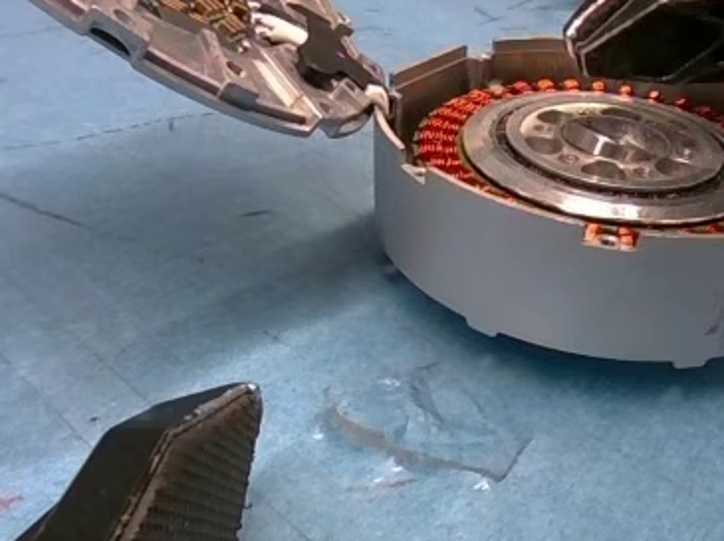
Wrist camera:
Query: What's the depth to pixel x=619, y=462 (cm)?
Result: Roughly 11.7 centimeters.
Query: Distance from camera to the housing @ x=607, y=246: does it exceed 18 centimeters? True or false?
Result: False.
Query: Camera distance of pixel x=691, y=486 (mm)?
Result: The depth is 113 millimeters.
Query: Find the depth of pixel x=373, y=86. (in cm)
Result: Close to 14.7 centimeters.
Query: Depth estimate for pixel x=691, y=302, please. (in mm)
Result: 116 millimeters or so.
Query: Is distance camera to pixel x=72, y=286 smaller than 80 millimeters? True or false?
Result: False.
